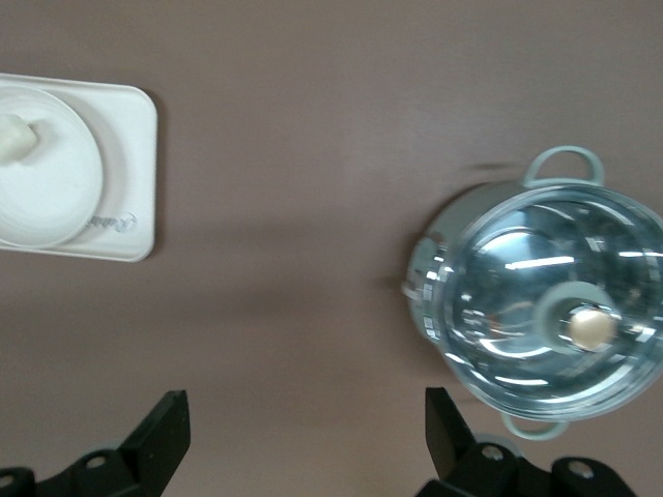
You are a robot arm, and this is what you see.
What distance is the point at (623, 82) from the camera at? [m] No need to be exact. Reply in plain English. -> From the lens, the point at (623, 82) is about 0.47 meters away.
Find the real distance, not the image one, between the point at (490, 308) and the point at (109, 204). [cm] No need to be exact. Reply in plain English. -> The distance from the point at (490, 308) to the point at (109, 204) is 50 centimeters.
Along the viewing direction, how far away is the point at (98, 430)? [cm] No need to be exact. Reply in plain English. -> Relative to the camera, the point at (98, 430) sits at a depth of 57 centimeters.
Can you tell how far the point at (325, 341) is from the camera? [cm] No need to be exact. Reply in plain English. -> The estimated depth of the point at (325, 341) from the camera is 54 centimeters.
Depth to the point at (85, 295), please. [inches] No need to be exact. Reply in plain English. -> From the lens, the point at (85, 295) is about 21 inches away.
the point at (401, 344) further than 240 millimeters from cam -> Yes.
